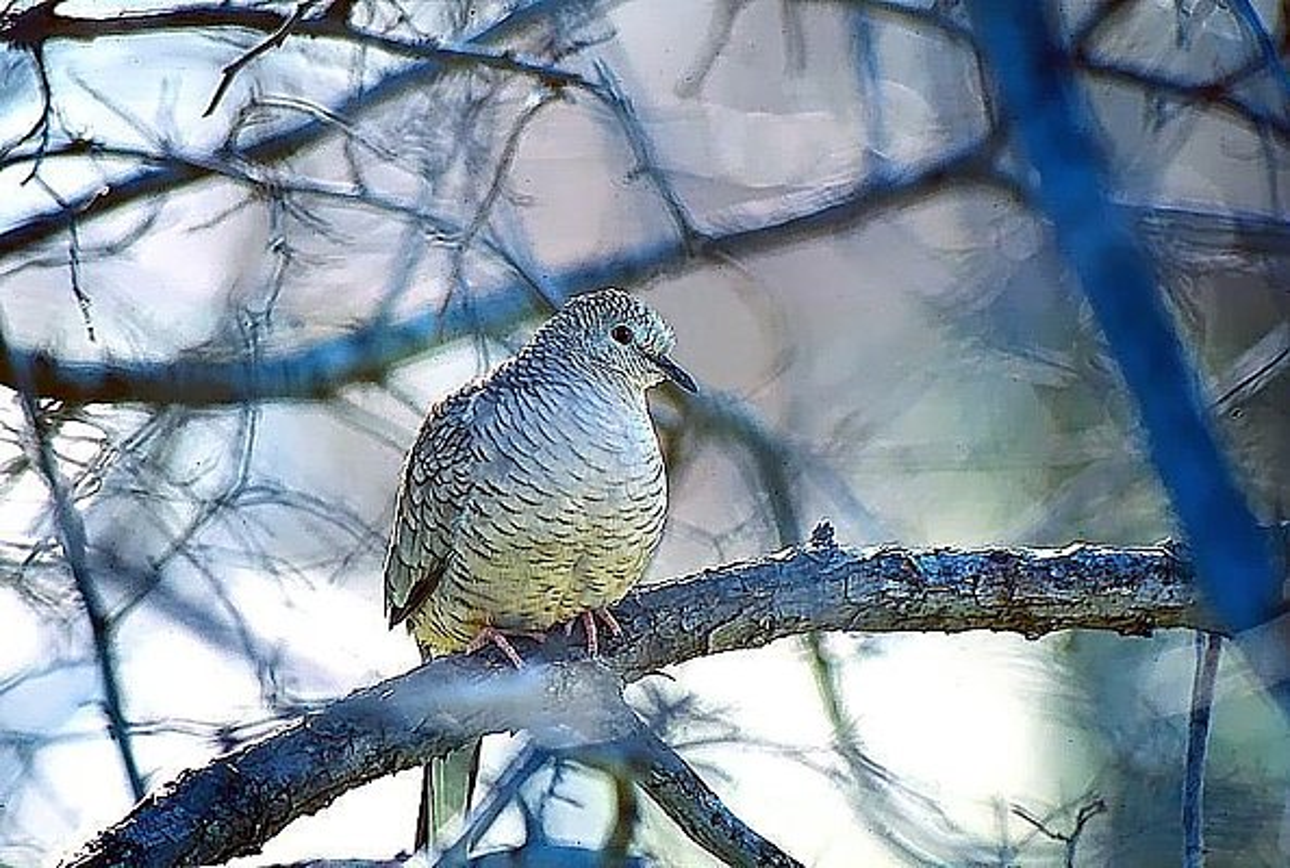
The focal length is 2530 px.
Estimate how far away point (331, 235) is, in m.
0.832
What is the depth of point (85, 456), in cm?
83.3
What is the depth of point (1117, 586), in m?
0.731
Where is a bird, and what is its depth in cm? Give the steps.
Location: (533, 500)
Opposite edges: (415, 843), (624, 291)
Size in pixels = √((624 - 415)² + (843 - 291)²) = 590 px
Actual size ≈ 18.0 cm
Depth = focal length × actual size / size in pixels = 2530 × 18.0 / 590 = 77.2 cm
